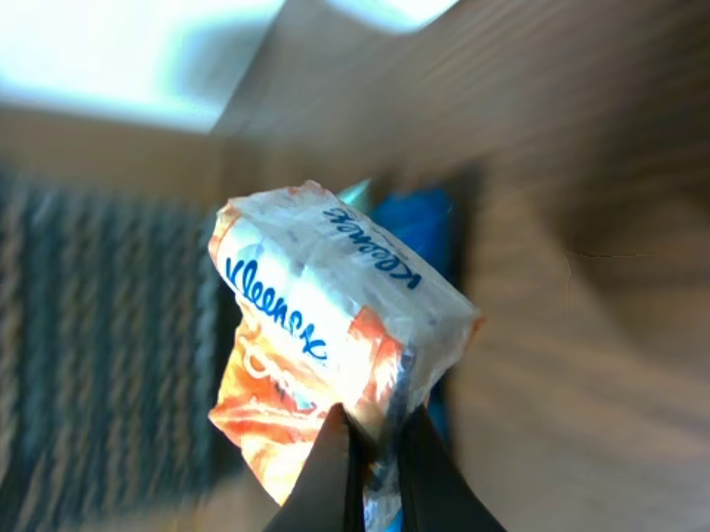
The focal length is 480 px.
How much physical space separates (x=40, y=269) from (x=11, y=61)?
464 millimetres

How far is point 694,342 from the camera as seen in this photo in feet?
0.397

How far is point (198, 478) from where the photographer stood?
1.779ft

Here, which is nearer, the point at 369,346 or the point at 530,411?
the point at 369,346

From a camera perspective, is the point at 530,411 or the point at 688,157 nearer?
the point at 688,157

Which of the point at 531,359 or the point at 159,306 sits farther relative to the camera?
the point at 159,306

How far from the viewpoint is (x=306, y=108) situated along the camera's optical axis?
1.398ft

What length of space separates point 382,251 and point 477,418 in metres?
0.125

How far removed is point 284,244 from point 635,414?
0.112 metres

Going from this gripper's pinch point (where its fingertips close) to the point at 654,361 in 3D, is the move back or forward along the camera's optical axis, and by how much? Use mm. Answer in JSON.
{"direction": "forward", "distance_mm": 36}

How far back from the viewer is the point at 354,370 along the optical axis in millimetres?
85

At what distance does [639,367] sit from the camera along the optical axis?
0.134 metres

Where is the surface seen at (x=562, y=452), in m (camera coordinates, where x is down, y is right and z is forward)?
(0.062, 0.069, 0.157)

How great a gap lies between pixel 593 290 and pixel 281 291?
0.105 metres

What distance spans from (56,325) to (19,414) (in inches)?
3.46

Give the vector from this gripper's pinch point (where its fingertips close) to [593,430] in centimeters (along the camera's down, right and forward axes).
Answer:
(1.7, 7.2, 5.2)

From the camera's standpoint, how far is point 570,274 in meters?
0.158

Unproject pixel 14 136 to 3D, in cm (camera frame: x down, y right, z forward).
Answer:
(-22.7, -59.8, 84.9)

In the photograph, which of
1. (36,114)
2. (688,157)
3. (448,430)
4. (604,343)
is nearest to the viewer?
(688,157)

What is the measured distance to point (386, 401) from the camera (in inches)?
3.22

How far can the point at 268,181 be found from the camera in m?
0.541

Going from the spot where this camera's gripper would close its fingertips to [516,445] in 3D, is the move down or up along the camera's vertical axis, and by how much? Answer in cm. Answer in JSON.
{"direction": "down", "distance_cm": 3.2}

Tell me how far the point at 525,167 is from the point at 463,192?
0.124 feet

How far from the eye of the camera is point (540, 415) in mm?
167

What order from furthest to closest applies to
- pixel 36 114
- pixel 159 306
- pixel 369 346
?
1. pixel 36 114
2. pixel 159 306
3. pixel 369 346

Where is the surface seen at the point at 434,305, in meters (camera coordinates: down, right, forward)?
(0.007, 0.015, 0.090)

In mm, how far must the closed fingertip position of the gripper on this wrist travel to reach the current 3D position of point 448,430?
133
